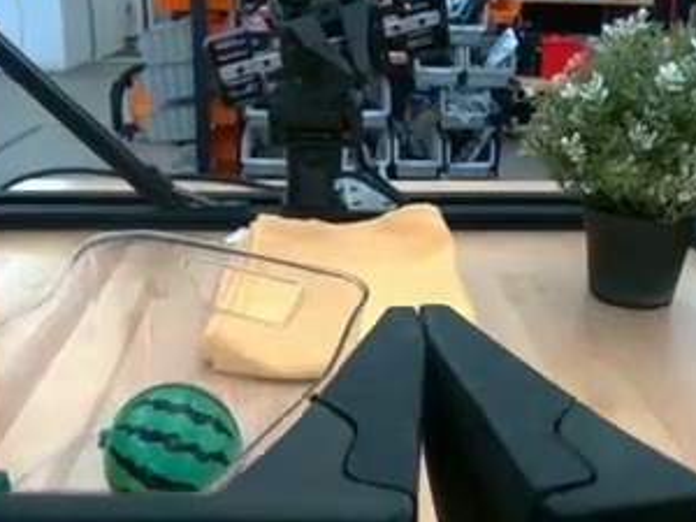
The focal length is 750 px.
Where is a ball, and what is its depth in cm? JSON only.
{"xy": [170, 439], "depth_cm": 32.7}
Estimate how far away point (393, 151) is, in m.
2.281
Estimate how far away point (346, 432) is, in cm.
6.7
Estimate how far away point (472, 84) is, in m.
2.167
